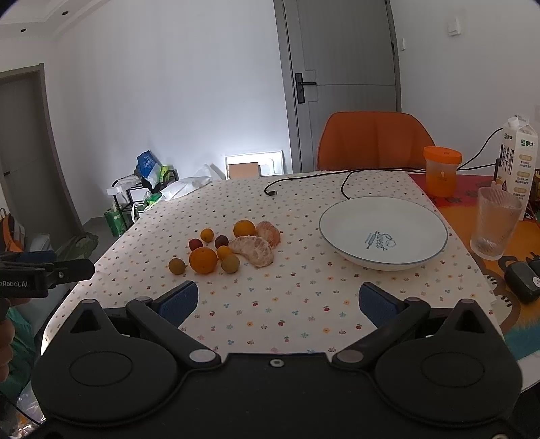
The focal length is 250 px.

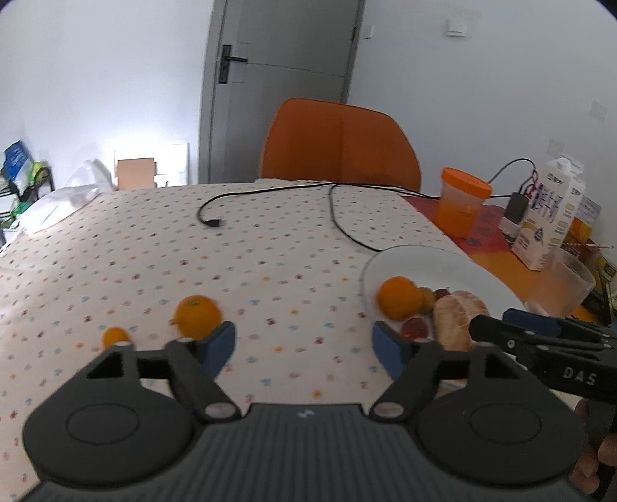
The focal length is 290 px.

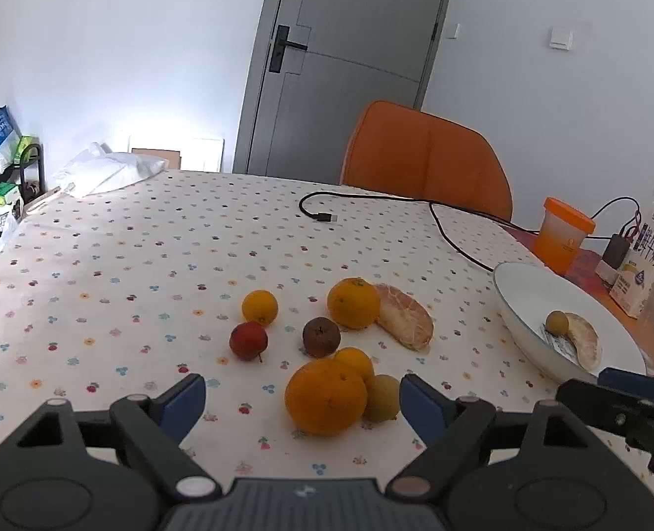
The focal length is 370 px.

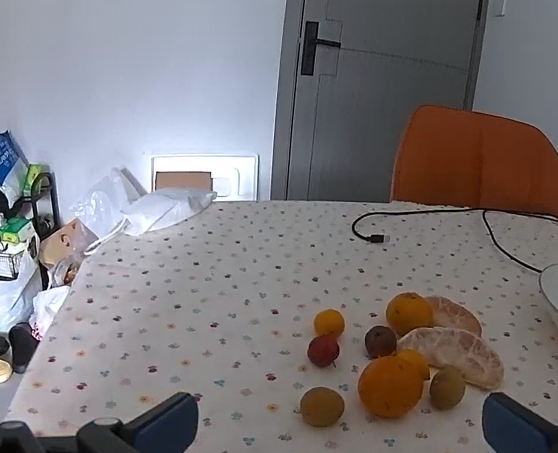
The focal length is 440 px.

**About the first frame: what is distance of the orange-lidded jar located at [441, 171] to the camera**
48.1 centimeters

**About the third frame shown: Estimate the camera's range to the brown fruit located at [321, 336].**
23.1 centimeters

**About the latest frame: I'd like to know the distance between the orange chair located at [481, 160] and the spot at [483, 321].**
64.6 centimeters

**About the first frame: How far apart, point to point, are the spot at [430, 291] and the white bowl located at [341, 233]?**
17.4 centimeters

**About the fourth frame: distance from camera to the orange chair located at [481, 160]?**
91.0 centimeters

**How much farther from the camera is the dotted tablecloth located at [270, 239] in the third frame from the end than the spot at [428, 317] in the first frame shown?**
28.9 centimeters

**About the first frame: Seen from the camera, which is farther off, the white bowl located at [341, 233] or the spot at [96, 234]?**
the spot at [96, 234]

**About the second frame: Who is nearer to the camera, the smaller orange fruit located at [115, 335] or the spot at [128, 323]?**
the smaller orange fruit located at [115, 335]

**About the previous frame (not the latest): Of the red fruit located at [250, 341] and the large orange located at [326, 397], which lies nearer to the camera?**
the large orange

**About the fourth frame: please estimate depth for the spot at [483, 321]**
37.4 centimeters

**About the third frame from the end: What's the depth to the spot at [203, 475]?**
3.8 centimeters

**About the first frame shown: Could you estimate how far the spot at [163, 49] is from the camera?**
151.6 centimeters

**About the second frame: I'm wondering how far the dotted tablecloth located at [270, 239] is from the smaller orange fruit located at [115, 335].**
22.6 centimeters

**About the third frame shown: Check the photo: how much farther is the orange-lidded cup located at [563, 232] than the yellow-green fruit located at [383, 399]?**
31.7 centimeters

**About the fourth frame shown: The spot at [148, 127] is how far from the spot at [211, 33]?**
46.6 centimeters

